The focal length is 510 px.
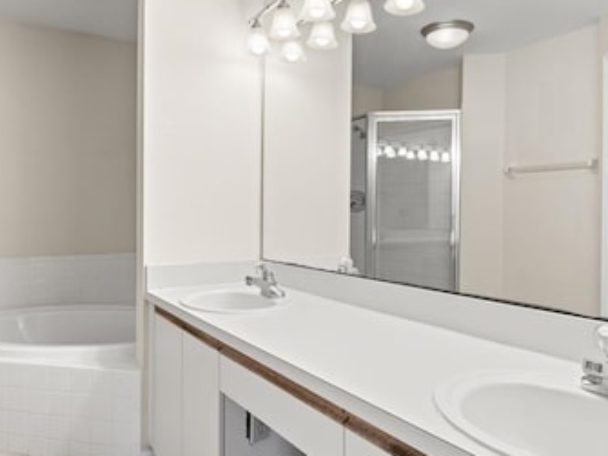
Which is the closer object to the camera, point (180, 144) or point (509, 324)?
point (509, 324)

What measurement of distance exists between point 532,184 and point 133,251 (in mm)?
2908

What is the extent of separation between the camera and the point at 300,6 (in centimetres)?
206

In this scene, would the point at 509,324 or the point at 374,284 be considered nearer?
the point at 509,324

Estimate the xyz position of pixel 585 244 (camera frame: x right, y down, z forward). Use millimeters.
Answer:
(622, 36, 1115)

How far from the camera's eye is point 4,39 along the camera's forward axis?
3109 millimetres

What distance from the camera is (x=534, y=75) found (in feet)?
3.96

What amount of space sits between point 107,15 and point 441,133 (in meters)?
2.46

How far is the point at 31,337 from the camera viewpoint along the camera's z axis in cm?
297

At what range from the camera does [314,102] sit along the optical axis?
206 cm

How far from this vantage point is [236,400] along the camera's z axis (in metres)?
1.33

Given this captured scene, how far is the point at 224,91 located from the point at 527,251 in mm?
1522

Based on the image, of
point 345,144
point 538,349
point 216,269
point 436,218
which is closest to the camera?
point 538,349

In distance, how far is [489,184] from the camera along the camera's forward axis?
131cm

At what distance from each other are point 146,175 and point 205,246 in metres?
0.40

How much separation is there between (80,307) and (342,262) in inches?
79.8

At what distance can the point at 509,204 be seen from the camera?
127 centimetres

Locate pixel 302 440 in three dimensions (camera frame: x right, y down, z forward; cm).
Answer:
(0, 43, 105)

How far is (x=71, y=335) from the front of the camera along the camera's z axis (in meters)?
3.07

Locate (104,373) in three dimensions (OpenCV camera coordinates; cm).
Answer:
(-83, 61, 213)

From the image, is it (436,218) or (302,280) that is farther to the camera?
(302,280)

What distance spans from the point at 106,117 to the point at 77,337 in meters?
1.45

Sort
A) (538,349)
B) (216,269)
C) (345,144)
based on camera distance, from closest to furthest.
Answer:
1. (538,349)
2. (345,144)
3. (216,269)
